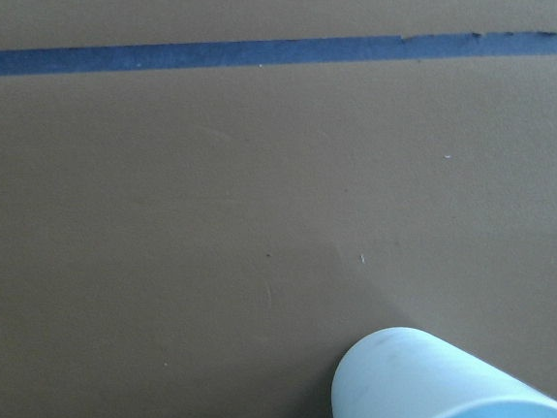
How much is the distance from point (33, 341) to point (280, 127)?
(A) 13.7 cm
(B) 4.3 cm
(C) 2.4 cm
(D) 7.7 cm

A

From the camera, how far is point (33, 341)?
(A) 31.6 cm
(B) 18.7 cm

B

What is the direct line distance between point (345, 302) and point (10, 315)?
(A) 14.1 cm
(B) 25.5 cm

A

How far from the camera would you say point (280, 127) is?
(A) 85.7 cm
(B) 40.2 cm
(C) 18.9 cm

C

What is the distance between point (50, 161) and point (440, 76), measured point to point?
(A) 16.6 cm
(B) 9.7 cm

A

